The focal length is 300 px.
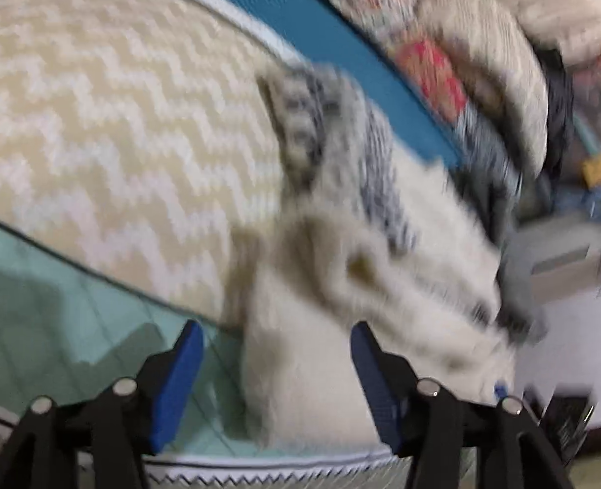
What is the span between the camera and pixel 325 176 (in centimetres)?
21.0

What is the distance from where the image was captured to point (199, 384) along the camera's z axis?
0.128 metres

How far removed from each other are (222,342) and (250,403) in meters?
0.034

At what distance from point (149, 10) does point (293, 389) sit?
10.91 inches

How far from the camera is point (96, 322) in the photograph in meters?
0.100

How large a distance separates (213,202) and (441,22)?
0.852 m

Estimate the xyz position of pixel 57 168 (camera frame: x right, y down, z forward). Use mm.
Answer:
(-107, -36, 101)

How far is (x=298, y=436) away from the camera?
0.134m

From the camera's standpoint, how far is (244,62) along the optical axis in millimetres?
226

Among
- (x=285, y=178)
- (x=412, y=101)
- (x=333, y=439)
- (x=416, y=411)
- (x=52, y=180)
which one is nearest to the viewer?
(x=416, y=411)

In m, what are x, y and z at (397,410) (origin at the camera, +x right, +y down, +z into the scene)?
(0.027, 0.044, 0.071)

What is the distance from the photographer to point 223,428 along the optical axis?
127 millimetres

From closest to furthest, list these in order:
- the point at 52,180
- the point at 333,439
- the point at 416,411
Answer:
the point at 416,411, the point at 52,180, the point at 333,439

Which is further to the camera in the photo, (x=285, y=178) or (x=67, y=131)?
(x=285, y=178)

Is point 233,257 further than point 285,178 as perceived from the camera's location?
No

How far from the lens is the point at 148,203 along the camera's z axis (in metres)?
0.133

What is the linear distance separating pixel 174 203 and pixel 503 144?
1.020 meters

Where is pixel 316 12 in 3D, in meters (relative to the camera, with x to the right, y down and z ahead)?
(0.037, -0.401, 0.416)

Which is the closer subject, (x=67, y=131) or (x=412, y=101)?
(x=67, y=131)

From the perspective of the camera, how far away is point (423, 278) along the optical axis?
0.914 feet

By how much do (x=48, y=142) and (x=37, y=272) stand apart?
0.062 m

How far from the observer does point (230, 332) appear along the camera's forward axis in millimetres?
150

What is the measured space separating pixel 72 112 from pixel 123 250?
3.06 inches
